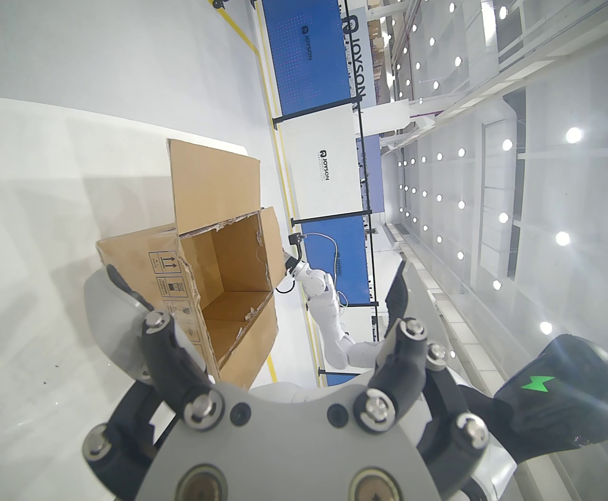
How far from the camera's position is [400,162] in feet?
22.758

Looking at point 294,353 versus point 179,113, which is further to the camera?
point 294,353

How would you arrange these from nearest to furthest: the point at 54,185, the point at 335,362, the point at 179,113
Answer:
1. the point at 54,185
2. the point at 335,362
3. the point at 179,113

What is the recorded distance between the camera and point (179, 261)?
30.8 centimetres

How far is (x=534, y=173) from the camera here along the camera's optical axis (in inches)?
141.67

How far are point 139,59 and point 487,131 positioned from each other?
241.10 inches

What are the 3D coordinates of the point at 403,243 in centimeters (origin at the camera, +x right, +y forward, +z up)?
(351.5, 701.5, 35.5)

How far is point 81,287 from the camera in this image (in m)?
0.320

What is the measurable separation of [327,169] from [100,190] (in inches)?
116.97

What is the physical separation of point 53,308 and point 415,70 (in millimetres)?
8468

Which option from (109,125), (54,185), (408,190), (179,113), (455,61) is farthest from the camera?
(408,190)

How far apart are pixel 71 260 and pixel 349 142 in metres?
3.094

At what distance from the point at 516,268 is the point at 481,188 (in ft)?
6.062

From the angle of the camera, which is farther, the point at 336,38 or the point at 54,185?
the point at 336,38

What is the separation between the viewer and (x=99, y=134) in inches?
13.89

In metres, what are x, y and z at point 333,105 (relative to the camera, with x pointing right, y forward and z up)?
(0.533, 2.751, 1.841)

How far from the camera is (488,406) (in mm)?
447

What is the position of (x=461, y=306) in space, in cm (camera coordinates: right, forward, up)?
(430.1, 553.9, -129.7)

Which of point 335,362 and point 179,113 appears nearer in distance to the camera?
point 335,362

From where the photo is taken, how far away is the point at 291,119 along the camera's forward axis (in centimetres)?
294.9

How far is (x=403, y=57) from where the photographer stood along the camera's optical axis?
597.1 centimetres

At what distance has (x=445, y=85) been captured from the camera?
4859 mm

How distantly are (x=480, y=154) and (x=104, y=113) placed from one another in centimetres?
638.2
